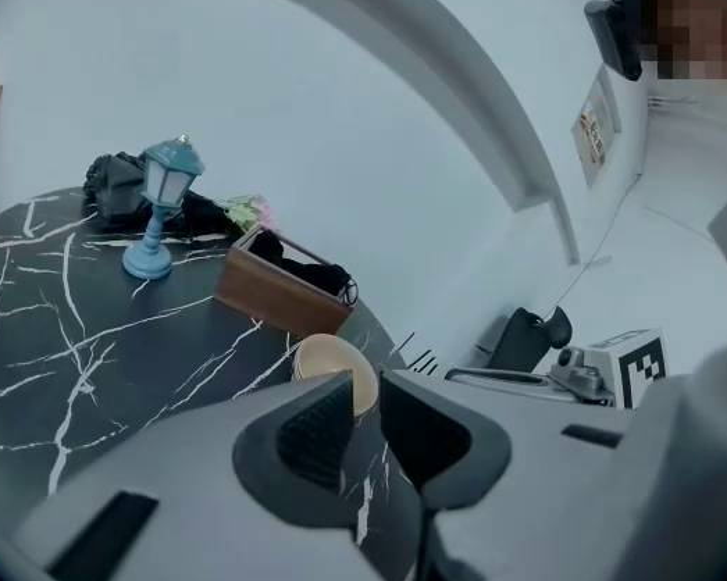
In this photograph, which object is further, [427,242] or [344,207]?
[427,242]

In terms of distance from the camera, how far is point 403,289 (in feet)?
2.783

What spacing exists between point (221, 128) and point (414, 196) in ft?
1.981

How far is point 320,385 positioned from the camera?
9.3 cm

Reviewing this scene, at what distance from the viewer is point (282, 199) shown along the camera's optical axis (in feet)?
1.760

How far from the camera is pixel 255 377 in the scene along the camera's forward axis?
232mm

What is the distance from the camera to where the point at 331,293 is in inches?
13.01

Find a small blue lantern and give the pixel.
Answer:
(159,210)

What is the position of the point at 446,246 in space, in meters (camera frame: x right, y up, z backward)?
(0.332, 0.171, -0.786)

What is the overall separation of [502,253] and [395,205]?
0.551 metres

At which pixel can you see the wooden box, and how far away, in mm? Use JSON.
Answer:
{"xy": [281, 298], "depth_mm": 290}

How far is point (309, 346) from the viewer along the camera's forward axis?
0.892 ft

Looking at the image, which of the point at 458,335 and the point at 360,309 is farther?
the point at 458,335

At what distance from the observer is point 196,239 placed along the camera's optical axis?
0.331 m

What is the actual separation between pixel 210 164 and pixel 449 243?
0.848m

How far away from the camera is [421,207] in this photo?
666mm

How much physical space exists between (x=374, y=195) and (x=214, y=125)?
19.43 inches

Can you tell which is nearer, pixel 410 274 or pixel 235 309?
pixel 235 309

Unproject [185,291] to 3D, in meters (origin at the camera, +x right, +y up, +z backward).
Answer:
(-0.252, -0.006, -0.245)
